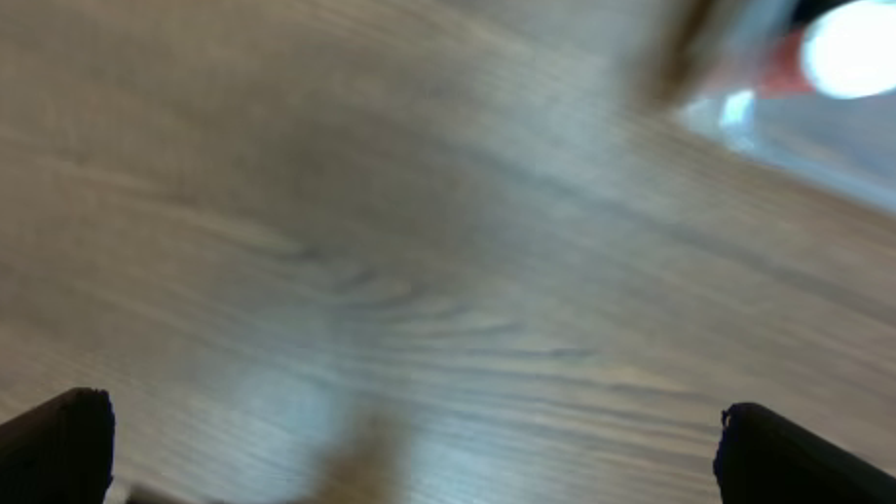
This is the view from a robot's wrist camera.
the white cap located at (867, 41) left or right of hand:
right
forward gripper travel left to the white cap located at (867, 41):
158 millimetres
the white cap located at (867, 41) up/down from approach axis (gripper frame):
up 25 millimetres
